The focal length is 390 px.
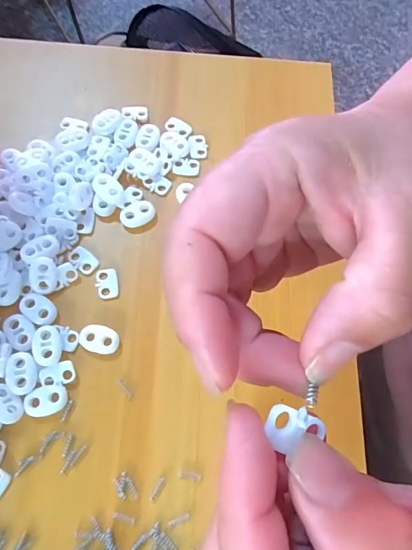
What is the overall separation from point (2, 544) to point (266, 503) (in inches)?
6.62

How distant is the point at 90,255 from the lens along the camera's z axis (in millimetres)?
240

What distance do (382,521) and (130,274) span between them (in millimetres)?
183

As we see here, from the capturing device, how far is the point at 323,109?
1.018 feet

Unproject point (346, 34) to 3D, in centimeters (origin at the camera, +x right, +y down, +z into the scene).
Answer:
(38.8, -66.7, 107.2)

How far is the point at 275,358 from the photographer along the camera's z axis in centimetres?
11.1

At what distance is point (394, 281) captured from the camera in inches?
3.85

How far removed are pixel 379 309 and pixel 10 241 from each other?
21.0cm

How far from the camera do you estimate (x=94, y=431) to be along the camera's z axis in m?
0.208

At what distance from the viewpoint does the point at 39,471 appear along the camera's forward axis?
19.8cm

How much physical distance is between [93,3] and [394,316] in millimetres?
1339

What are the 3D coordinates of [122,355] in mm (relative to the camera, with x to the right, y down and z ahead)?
(-47, 46, 221)

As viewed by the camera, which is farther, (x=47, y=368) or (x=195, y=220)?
(x=47, y=368)

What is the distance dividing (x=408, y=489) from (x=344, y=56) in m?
1.176

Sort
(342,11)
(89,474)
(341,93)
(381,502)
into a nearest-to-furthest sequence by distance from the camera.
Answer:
(381,502)
(89,474)
(341,93)
(342,11)

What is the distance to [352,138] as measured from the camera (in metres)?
0.113

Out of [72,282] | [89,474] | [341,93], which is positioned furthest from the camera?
[341,93]

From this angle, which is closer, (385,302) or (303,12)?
(385,302)

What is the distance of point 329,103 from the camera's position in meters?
0.308

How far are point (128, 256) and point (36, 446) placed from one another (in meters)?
0.116

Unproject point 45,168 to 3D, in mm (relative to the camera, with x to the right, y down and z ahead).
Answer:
(-102, -67, 245)

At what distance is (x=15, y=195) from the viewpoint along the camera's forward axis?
0.771ft
